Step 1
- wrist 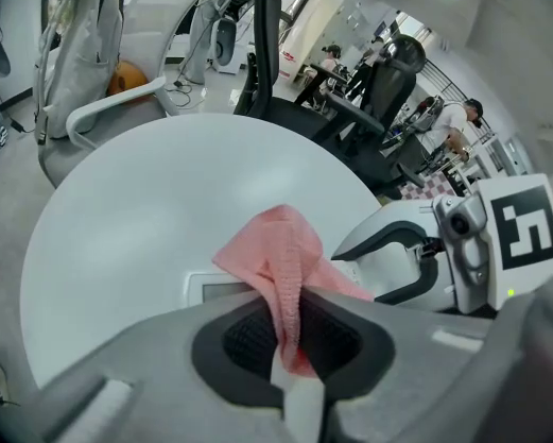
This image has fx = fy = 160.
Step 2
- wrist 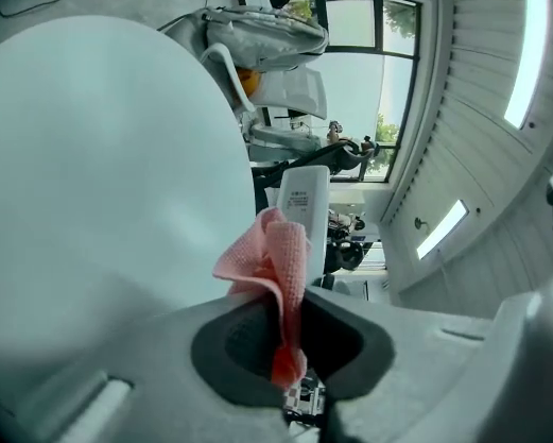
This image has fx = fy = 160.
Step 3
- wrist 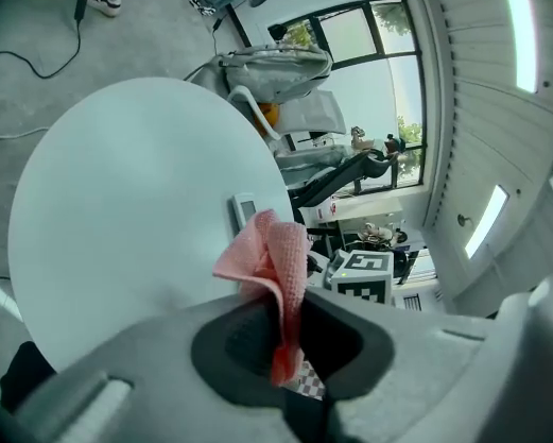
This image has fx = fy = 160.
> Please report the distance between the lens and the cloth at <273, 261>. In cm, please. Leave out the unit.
10.0
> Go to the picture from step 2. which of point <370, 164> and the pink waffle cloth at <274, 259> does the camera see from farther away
point <370, 164>
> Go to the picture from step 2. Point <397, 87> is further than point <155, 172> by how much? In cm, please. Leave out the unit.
158.2
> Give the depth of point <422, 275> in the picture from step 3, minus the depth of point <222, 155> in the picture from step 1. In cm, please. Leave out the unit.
335.2
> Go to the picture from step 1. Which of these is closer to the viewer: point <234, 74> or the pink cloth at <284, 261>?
pink cloth at <284, 261>
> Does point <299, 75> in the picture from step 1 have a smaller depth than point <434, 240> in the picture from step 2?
No
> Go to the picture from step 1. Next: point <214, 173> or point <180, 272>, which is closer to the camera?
point <180, 272>
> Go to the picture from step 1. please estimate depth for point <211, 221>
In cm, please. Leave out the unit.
14.1
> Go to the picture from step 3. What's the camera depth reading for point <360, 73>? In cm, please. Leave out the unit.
172.2
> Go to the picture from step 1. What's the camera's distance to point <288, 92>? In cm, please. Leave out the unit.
186.1
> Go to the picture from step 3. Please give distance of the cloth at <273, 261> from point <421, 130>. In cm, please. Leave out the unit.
371.9
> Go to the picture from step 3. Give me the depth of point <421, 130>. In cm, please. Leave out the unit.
202.9
